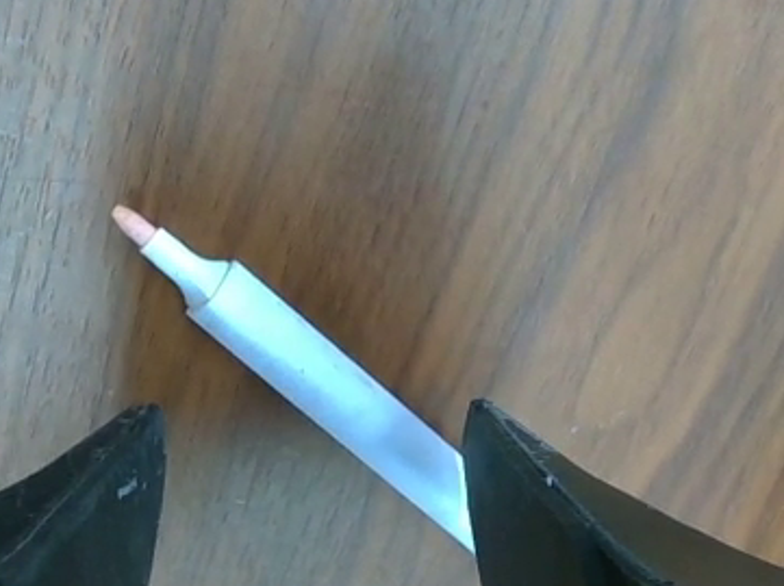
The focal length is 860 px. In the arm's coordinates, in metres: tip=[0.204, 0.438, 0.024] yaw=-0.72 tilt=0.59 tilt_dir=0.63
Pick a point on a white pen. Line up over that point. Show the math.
White pen: pixel (231, 304)
Going straight down, the gripper lands at: (305, 404)
Error right in the picture ≈ -0.013 m
Error up in the picture ≈ 0.019 m
Picture right, in the arm's axes = (cos(yaw), sin(yaw)) = (cos(-0.72), sin(-0.72)) = (0.752, -0.659)
Picture up, in the arm's axes = (-sin(yaw), cos(yaw)) = (0.659, 0.752)
Move = error right × picture right + error up × picture up = -0.013 × (0.752, -0.659) + 0.019 × (0.659, 0.752) = (0.003, 0.023) m
New position = tip + move = (0.204, 0.438) + (0.003, 0.023) = (0.207, 0.461) m
Length of the move = √(0.003² + 0.023²) = 0.023 m
Lined up already (within 0.02 m)? 0.023 ≥ 0.02, so no
